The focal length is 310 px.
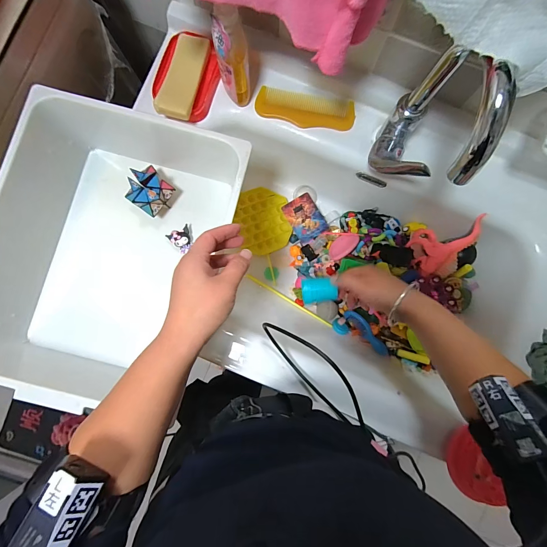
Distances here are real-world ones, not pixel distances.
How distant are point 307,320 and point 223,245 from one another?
0.285 metres

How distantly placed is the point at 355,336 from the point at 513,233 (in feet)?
1.016

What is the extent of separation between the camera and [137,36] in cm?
60.6

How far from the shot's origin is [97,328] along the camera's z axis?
478 mm

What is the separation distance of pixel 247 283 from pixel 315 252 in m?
0.148

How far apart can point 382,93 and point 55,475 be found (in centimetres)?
58.3

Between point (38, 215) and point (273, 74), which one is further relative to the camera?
point (273, 74)

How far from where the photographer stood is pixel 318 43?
327 millimetres

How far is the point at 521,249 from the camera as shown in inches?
19.74

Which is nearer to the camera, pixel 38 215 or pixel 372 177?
pixel 38 215

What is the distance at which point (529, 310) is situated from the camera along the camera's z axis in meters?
0.488

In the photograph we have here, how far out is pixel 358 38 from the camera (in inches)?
12.71

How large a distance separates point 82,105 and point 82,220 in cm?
16.2

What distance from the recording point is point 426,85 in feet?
1.225

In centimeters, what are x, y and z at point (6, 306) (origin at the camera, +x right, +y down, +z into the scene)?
(-36.6, 4.6, 42.6)

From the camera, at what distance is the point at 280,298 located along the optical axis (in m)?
0.603

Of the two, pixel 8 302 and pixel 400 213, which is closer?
pixel 8 302

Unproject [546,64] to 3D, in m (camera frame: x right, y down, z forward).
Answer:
(0.223, -0.171, 0.254)

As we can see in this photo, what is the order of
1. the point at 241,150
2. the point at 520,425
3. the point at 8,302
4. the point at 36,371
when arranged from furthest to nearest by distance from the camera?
the point at 36,371 → the point at 8,302 → the point at 241,150 → the point at 520,425

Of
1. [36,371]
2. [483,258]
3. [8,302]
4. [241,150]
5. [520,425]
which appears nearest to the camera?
[520,425]

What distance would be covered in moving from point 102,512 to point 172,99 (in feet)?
1.638

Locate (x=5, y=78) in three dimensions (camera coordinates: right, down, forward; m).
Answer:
(-0.329, -0.239, 0.381)

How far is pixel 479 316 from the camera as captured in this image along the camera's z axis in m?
0.533
